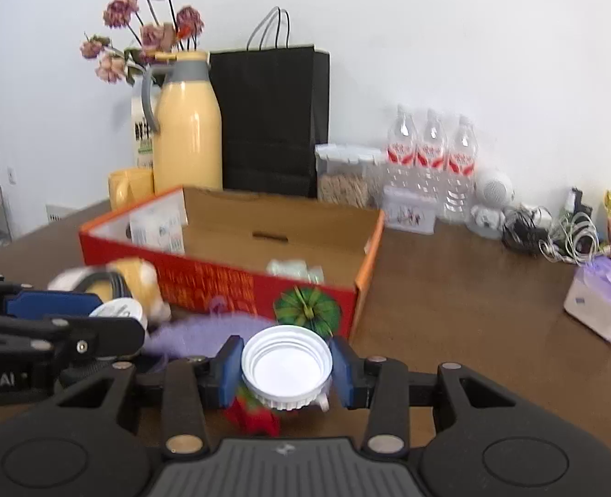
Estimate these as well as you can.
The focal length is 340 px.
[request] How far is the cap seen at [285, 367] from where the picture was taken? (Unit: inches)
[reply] The depth is 5.0 in.
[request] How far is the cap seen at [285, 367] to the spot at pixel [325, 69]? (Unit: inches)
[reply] Estimated: 25.8 in.
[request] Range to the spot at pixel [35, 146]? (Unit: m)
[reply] It's roughly 1.104 m from the lens.
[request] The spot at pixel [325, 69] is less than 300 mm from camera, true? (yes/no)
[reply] no
